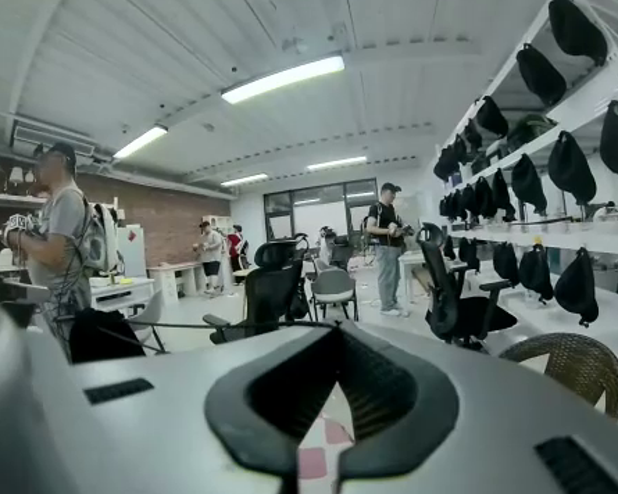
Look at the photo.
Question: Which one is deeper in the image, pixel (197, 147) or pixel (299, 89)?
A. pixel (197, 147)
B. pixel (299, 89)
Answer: A.

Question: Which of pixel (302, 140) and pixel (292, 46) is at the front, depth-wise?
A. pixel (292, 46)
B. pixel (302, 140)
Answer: A.

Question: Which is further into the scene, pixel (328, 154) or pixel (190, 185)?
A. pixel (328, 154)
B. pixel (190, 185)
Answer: B.

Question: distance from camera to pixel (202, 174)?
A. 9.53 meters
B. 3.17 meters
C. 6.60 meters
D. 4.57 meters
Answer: D.

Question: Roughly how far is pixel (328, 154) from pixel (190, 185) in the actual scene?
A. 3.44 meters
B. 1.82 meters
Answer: A.

